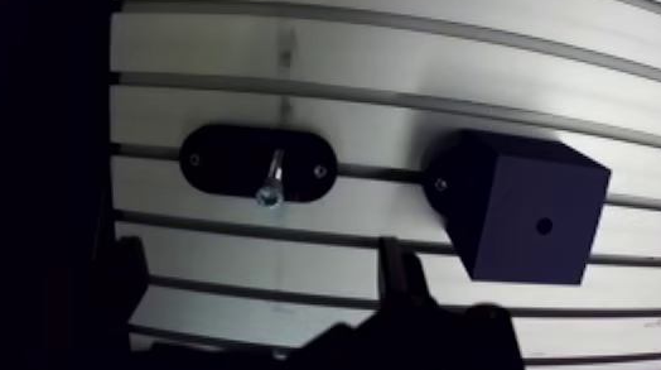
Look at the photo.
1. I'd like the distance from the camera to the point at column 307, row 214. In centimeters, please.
32.9 cm
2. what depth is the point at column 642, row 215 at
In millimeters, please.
323 mm
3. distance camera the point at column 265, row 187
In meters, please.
0.266 m
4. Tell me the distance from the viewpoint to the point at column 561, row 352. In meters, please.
0.362 m
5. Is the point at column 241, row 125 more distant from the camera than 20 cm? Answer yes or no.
yes
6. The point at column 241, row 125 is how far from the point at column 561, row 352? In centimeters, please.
31.8 cm
